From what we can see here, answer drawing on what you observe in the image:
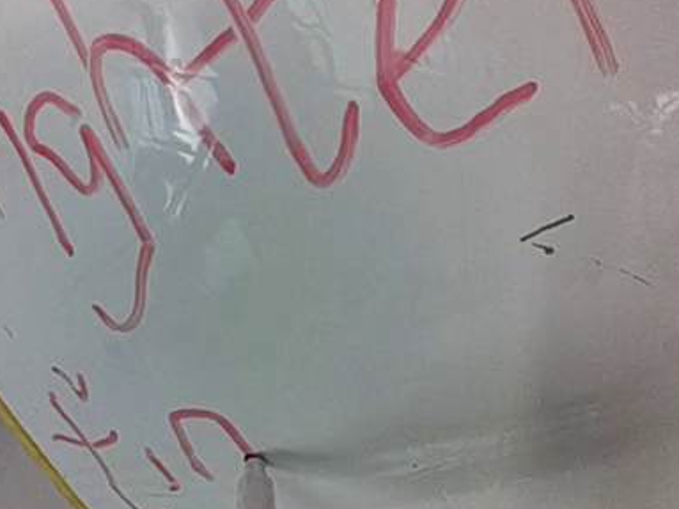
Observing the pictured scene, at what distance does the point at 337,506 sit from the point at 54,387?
0.080 metres

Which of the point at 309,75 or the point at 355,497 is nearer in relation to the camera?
the point at 309,75

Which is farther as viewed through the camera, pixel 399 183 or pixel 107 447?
pixel 107 447

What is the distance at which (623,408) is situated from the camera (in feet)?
0.359

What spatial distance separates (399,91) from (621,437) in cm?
8.0

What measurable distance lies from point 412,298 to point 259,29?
0.053m

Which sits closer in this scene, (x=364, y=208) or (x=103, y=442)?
(x=364, y=208)

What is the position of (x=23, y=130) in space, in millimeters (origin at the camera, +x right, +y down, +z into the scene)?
(-63, -26, 111)

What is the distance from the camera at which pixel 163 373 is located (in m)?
0.133

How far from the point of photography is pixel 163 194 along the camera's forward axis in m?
0.111

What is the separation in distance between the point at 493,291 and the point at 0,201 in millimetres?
105

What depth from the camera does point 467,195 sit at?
99mm

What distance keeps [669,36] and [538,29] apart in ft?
0.067

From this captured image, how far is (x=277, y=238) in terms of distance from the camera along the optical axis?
11.1 cm

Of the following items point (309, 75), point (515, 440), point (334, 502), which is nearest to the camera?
point (309, 75)

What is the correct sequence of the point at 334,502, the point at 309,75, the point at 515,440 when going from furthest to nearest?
the point at 334,502 > the point at 515,440 > the point at 309,75

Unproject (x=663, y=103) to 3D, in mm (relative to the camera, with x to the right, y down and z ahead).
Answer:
(50, -24, 84)

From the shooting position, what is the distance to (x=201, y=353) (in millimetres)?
128

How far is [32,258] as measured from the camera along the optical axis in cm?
12.7

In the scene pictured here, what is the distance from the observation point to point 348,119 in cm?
9.8

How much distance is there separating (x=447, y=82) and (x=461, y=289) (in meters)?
0.036

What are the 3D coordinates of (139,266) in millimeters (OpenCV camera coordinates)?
(-41, 2, 121)

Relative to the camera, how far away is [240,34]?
0.094 meters
